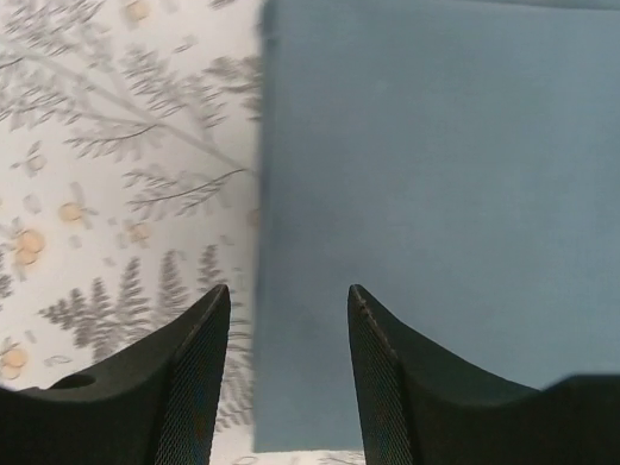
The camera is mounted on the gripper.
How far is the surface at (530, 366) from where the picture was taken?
25.9 centimetres

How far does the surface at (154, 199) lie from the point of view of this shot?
21.9 centimetres

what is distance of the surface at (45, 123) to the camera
20.7 centimetres

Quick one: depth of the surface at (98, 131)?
21.1 centimetres

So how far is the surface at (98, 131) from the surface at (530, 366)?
25.4 centimetres

